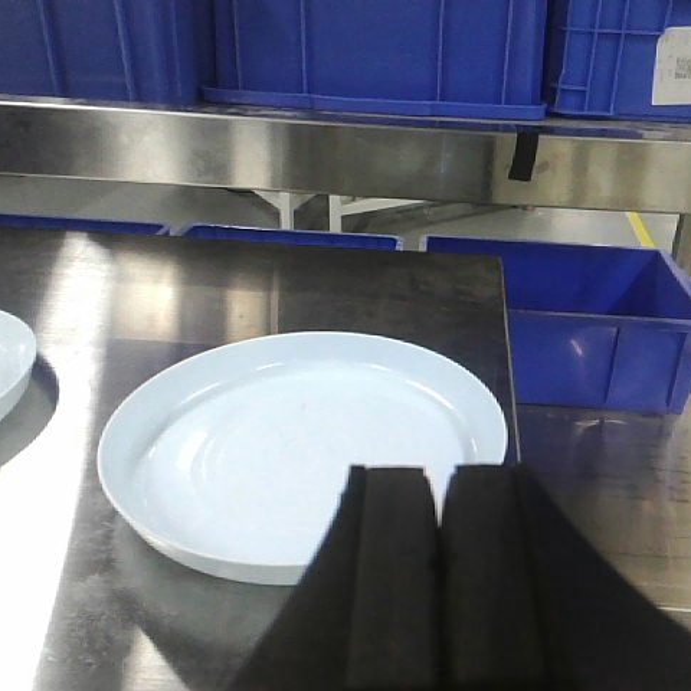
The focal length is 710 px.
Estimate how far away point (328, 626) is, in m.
0.08
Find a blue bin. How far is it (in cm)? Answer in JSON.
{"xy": [461, 58], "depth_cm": 73.9}
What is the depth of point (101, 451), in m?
0.32
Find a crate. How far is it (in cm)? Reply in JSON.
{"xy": [609, 323], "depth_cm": 108.3}
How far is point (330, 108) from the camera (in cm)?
74.6
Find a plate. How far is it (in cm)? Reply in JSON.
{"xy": [228, 454], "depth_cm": 35.5}
